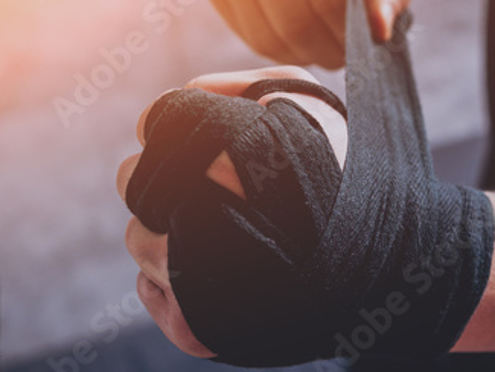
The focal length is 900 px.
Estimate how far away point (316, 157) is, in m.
0.392
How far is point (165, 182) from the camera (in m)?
0.384
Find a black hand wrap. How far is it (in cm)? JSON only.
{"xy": [312, 217], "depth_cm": 38.7}
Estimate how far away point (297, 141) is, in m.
0.390
